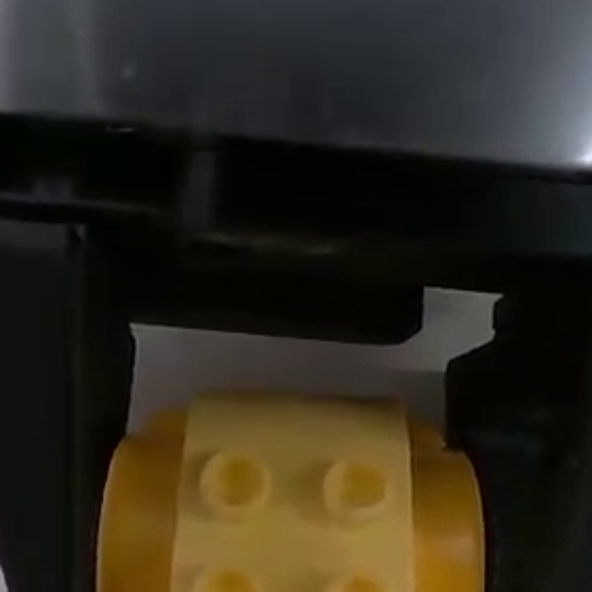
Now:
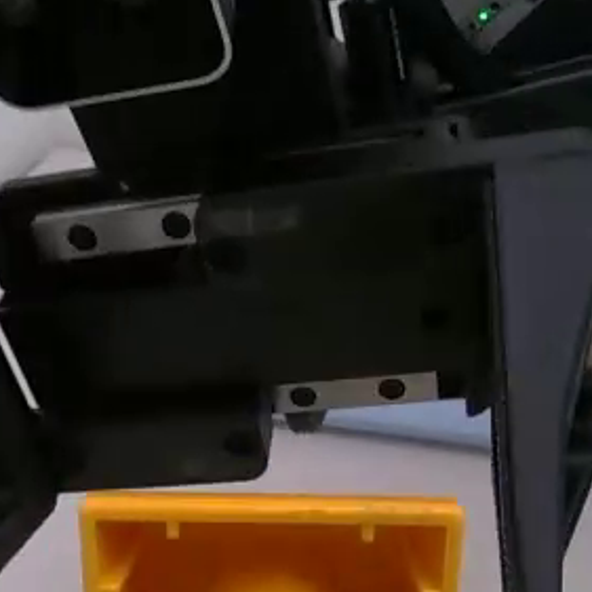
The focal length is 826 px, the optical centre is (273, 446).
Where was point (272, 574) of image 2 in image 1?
moved
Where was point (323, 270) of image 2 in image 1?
moved
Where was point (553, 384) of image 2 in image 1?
moved
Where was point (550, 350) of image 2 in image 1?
moved
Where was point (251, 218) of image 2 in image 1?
moved
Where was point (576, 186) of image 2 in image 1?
moved
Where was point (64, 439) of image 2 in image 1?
moved
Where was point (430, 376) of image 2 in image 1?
moved
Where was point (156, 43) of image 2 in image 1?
moved
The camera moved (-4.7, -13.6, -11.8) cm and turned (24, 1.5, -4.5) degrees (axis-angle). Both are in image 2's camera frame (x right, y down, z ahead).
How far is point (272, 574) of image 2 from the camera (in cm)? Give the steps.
Same point in image 1: it moved, so can't triangulate
Estimated depth ≈ 7.6 cm
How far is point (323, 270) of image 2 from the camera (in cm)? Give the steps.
Same point in image 1: it moved, so can't triangulate
Estimated depth ≈ 15.3 cm
